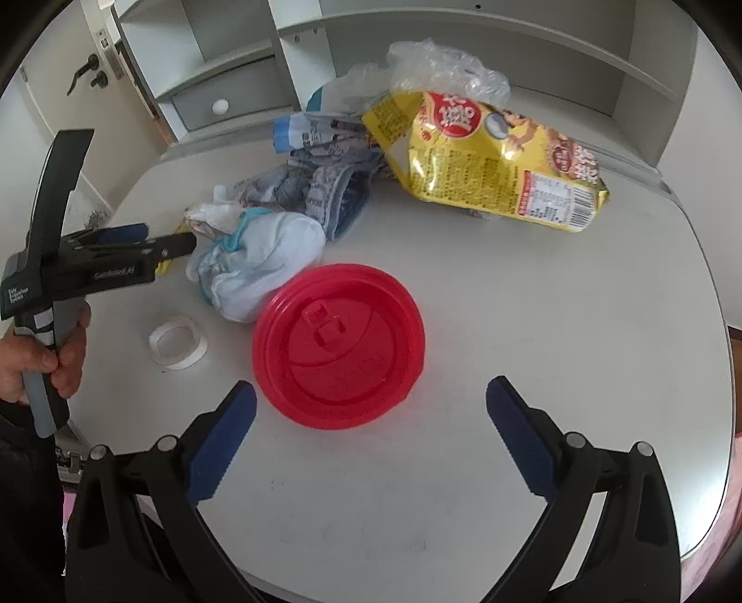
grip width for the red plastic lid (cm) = 8.7
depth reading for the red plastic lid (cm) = 14.5
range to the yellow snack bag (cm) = 12.9
